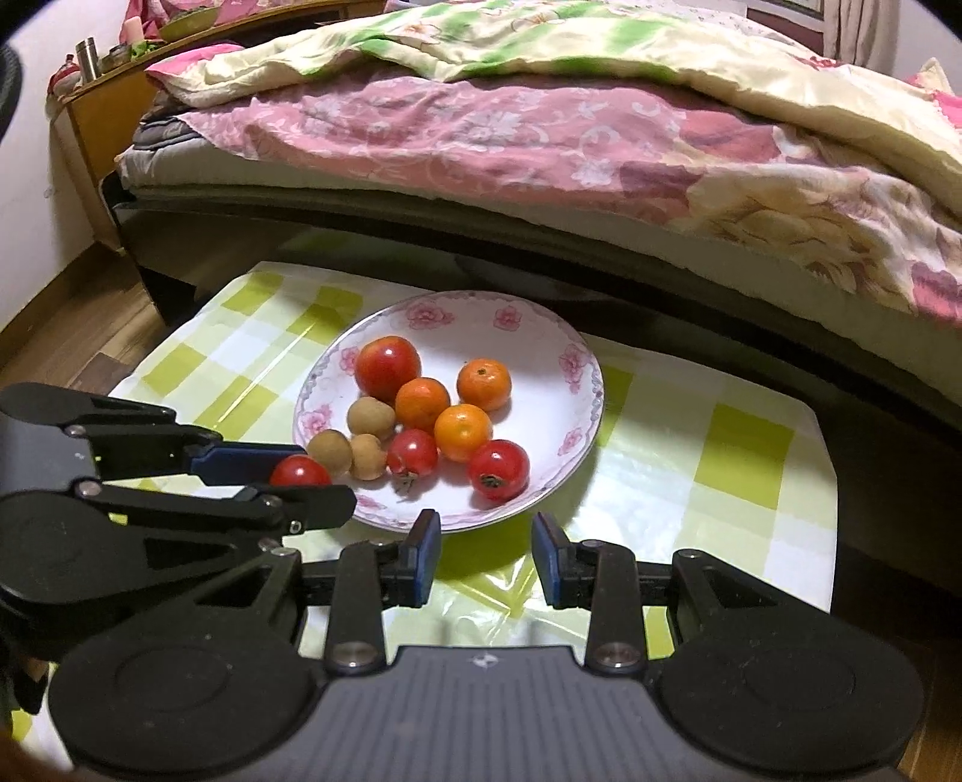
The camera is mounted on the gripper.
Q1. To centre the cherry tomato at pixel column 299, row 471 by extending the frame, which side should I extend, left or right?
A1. Left

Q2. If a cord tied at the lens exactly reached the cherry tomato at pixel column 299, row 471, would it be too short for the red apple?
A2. Yes

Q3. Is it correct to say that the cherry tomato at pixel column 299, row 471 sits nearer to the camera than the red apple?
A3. Yes

